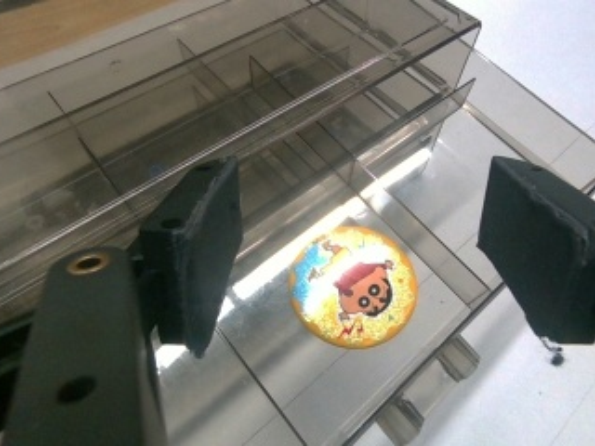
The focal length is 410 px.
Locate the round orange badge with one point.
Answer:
(354,285)
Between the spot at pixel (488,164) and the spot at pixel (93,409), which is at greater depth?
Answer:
the spot at pixel (488,164)
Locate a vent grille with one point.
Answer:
no vent grille in view
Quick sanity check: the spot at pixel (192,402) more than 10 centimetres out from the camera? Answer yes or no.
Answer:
yes
